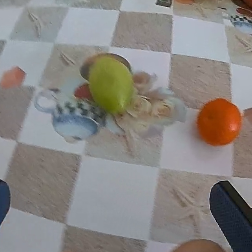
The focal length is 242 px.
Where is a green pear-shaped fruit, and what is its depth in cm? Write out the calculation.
Location: (110, 85)
Edge pixels: (90, 69), (131, 99)
Size in the image = √((131 - 90)² + (99 - 69)²) = 51 px
True size ≈ 4.4 cm
Depth = focal length · true size / size in the image = 242 · 4.4 / 51 = 20.9 cm
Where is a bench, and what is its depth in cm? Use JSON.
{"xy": [115, 187], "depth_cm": 19.2}
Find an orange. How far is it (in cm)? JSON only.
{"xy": [218, 121], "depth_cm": 17.6}
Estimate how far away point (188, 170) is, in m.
0.192
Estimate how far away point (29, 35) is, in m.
0.279
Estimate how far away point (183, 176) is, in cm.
19.0
